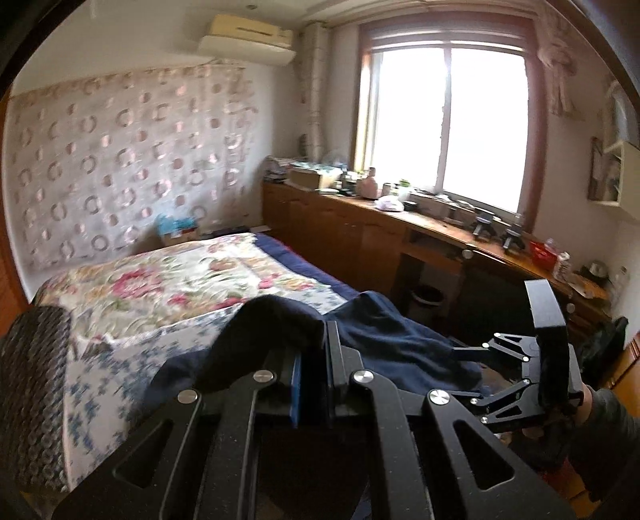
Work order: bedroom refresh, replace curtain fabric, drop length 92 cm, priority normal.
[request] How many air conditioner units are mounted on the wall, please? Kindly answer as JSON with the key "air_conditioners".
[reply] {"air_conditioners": 1}
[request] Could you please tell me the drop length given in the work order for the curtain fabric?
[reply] The drop length given in the work order is 92 cm.
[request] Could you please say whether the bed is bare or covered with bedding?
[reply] The bed is covered with floral bedding.
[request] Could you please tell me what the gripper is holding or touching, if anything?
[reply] A dark blue cloth
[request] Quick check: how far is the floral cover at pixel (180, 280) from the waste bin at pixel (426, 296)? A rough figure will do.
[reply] 1.5 m
